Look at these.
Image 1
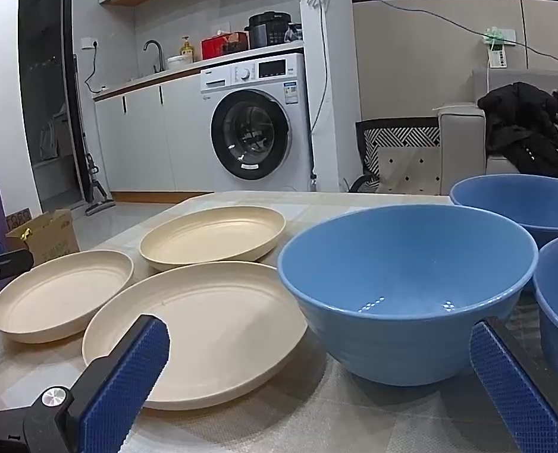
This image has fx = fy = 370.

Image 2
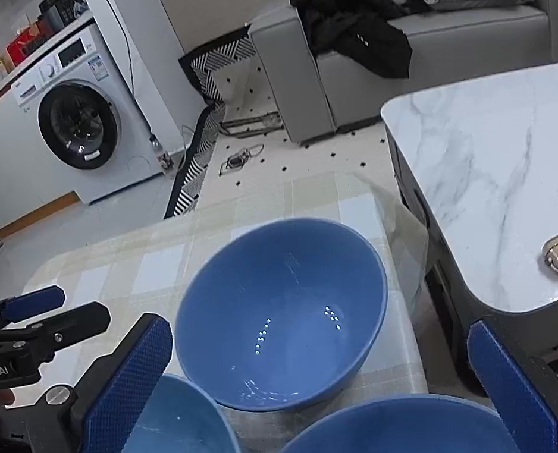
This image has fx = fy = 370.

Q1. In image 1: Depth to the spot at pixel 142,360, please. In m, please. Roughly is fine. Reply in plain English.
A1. Depth: 0.1 m.

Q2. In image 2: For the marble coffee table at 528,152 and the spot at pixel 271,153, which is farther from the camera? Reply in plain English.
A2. That would be the spot at pixel 271,153.

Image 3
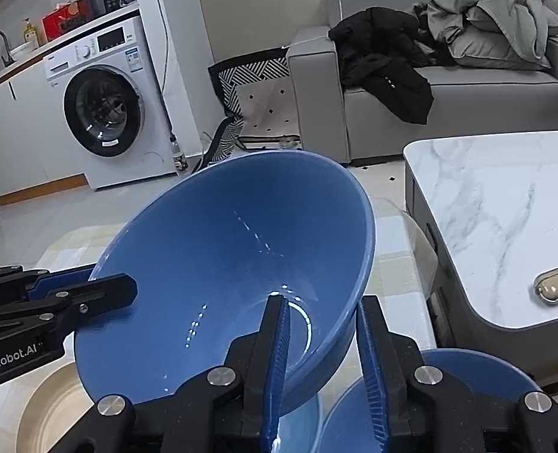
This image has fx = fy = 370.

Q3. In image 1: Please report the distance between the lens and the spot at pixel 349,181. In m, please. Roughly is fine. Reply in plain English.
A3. The depth is 2.1 m.

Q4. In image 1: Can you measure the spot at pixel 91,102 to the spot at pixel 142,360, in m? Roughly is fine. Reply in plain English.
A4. About 3.3 m.

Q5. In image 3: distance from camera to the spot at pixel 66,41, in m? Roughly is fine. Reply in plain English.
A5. 1.6 m or so.

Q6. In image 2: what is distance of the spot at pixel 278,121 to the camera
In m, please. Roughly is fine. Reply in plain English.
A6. About 1.9 m.

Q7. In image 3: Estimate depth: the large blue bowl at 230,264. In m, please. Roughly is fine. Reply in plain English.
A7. It's 0.2 m away.

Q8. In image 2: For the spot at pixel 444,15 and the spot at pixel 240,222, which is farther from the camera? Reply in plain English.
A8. the spot at pixel 444,15

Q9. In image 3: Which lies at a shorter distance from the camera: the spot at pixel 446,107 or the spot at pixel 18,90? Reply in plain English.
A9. the spot at pixel 446,107

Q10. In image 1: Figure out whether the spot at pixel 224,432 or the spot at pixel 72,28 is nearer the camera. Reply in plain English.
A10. The spot at pixel 224,432, it seems.

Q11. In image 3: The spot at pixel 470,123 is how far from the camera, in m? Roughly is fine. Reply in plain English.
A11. Estimated at 1.4 m.

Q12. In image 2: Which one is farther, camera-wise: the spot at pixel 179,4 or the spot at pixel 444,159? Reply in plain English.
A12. The more distant is the spot at pixel 179,4.

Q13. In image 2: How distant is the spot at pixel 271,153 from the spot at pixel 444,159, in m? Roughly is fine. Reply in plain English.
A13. That's roughly 1.1 m.

